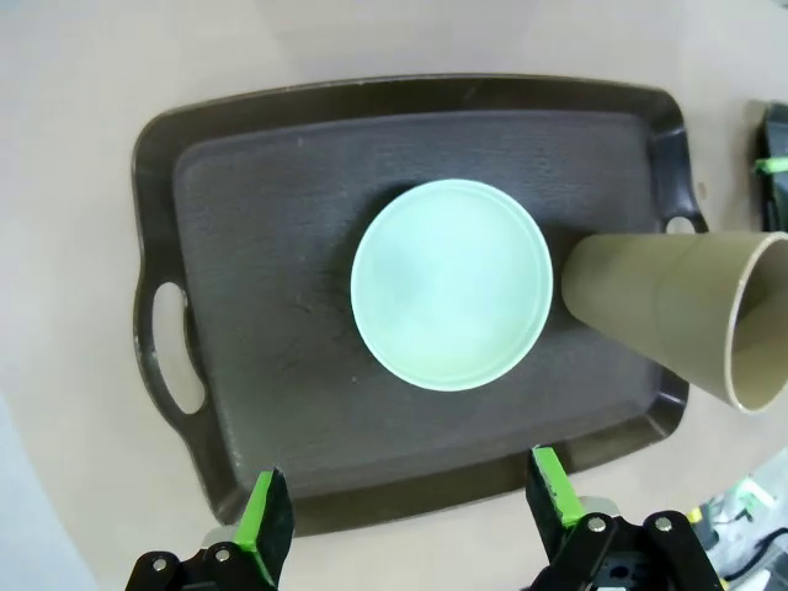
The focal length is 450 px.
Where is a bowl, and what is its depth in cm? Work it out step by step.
Location: (452, 283)
Edge pixels: (451, 179), (451, 390)
Span in pixels = 390 - 179 = 211 px
Real span ≈ 12.7 cm
Depth = focal length · real span / span in pixels = 450 · 12.7 / 211 = 27.1 cm
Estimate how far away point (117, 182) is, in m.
0.226
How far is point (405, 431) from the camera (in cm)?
31.0
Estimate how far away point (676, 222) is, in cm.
34.0
